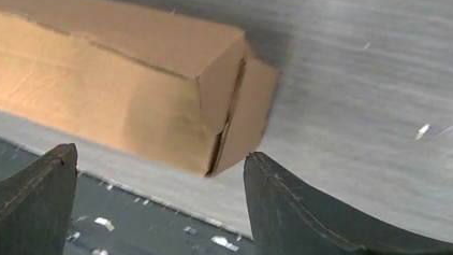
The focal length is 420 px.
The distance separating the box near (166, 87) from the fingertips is 2.8 cm.
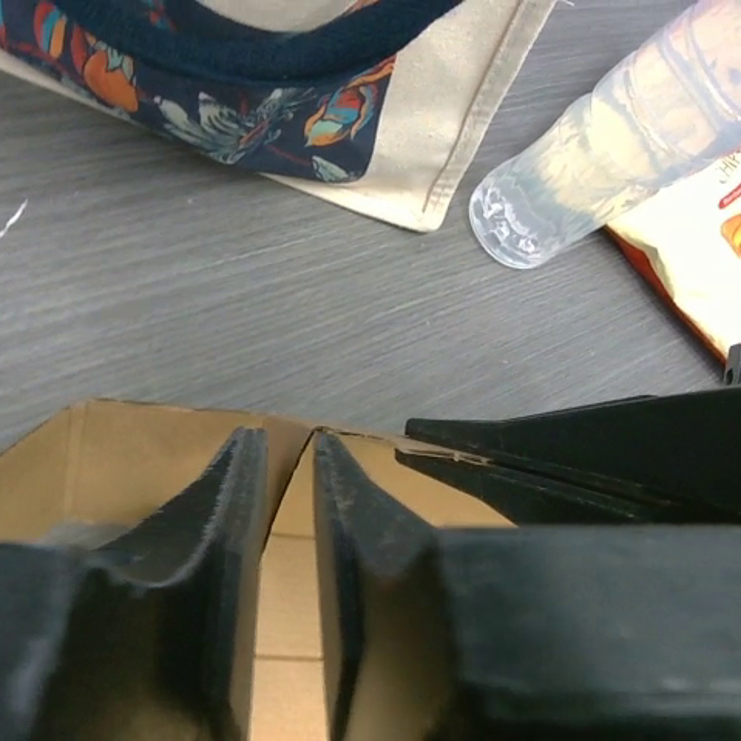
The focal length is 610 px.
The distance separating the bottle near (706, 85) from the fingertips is 23.7 cm.
